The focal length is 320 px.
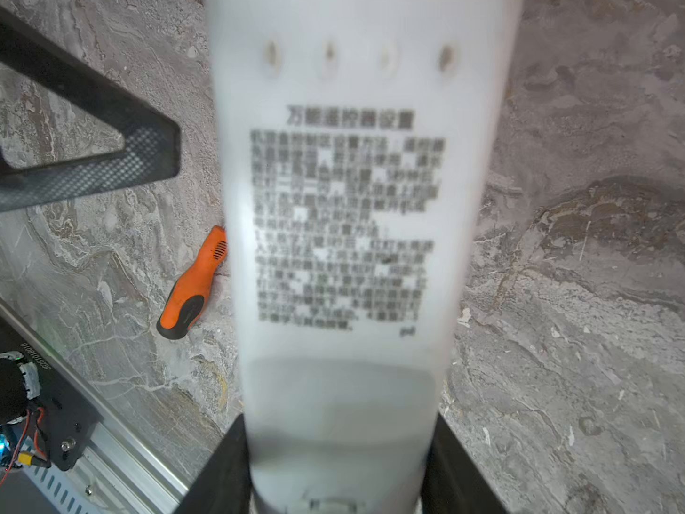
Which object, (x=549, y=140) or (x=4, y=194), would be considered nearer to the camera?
(x=4, y=194)

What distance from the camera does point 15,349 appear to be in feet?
1.09

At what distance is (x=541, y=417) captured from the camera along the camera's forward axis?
233 millimetres

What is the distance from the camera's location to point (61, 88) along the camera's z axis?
0.260 ft

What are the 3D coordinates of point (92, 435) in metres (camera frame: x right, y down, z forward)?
(-0.261, 0.174, 0.323)

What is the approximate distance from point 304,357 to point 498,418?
0.23m

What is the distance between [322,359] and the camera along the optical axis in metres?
0.07

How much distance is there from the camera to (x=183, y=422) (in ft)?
0.98

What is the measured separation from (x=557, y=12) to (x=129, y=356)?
1.475 feet

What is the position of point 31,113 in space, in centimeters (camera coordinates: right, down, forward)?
(-33.8, -14.7, 32.6)

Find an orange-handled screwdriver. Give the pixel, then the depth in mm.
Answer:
[193,286], 264 mm

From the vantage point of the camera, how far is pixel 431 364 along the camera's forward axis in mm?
67

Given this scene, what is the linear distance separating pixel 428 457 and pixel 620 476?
23.7 centimetres

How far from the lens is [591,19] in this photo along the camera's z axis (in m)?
0.22

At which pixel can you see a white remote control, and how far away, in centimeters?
[350, 218], 5.4 centimeters

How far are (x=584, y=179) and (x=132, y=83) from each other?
1.292ft

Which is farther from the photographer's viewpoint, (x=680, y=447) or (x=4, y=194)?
(x=680, y=447)

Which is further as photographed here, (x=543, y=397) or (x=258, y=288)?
(x=543, y=397)

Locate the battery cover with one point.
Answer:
(329,413)

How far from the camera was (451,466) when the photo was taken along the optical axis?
7.4 cm
